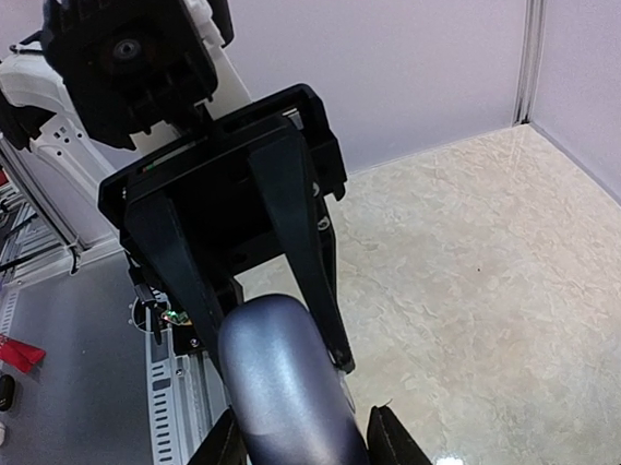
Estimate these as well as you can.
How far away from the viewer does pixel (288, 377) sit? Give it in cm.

That's 8.0 cm.

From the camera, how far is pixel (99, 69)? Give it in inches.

Depth: 3.0 in.

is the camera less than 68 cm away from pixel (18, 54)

yep

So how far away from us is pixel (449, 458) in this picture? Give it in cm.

Pixel (449, 458) sits about 33.3 cm away.

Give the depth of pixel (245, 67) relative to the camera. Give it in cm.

Its depth is about 53.6 cm.

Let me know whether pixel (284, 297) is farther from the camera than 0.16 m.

nope

